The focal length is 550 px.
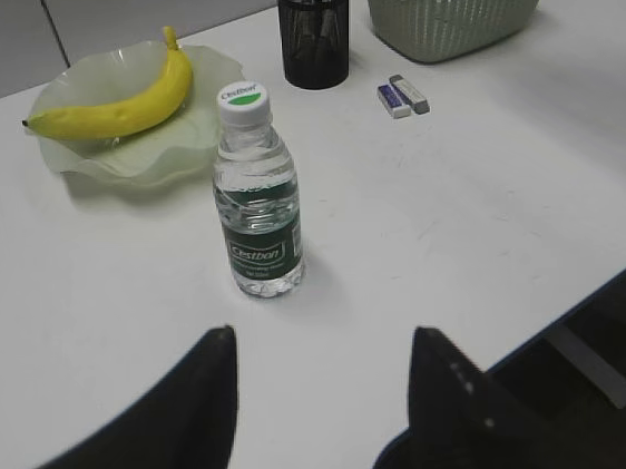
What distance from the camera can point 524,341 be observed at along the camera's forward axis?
403 millimetres

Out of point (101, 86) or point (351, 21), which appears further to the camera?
point (351, 21)

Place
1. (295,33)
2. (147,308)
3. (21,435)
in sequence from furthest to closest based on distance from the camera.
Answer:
(295,33) > (147,308) > (21,435)

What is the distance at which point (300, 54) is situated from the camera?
0.60 meters

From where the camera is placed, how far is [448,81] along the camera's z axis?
0.62 m

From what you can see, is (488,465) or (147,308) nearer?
(488,465)

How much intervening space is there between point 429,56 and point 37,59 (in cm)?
45.9

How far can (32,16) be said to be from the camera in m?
0.61

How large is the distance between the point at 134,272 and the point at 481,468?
1.378ft

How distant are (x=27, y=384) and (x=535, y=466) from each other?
0.41m

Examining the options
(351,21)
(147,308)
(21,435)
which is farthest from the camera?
(351,21)

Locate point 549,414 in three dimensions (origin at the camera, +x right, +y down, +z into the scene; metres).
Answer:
(0.441, 0.336, 1.042)

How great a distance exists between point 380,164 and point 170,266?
22.2cm

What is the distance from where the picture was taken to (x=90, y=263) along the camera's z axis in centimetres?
46.7

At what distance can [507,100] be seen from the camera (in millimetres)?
594

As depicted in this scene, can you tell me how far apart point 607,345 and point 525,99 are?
745mm

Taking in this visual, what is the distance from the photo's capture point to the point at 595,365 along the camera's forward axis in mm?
1080

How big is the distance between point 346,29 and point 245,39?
0.17 m

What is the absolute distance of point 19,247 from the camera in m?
0.48

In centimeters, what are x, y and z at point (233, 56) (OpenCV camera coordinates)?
(-10.0, -22.4, 68.3)

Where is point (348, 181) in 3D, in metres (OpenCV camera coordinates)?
(0.034, -0.051, 0.522)

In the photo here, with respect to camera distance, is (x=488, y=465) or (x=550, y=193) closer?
(x=488, y=465)

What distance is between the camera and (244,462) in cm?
35.2
